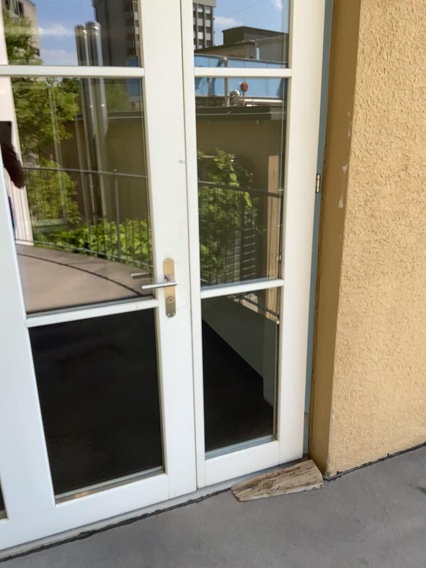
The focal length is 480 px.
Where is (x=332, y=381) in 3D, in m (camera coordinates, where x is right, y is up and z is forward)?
(0.51, -0.44, 2.03)

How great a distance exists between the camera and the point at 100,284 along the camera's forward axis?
5.87 feet

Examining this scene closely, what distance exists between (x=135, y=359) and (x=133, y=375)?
0.48 ft

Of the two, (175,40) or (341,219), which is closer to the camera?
(175,40)

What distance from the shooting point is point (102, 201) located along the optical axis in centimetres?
469

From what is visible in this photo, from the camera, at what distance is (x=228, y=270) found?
295 cm

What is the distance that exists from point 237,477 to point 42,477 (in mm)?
836

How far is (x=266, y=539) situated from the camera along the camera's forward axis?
1.85 m

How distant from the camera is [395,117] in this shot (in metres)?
1.74

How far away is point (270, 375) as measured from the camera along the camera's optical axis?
216cm

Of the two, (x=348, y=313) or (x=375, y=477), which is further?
(x=375, y=477)

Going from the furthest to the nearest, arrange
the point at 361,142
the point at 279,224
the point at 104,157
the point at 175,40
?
the point at 104,157 > the point at 279,224 > the point at 361,142 > the point at 175,40

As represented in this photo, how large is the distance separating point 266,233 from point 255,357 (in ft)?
2.59

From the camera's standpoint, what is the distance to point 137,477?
1.99 metres

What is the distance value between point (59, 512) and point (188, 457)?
1.76 feet

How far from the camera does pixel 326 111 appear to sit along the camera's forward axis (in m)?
1.81

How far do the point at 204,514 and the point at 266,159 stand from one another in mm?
1841

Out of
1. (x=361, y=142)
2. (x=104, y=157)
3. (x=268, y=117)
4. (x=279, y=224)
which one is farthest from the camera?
(x=104, y=157)

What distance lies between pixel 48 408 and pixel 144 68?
2.00 metres

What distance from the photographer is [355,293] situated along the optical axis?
74.9 inches

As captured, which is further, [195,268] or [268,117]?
[268,117]

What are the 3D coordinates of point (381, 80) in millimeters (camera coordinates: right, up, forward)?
(600, 701, 1688)

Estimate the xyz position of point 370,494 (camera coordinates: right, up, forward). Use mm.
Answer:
(684, -936, 2057)
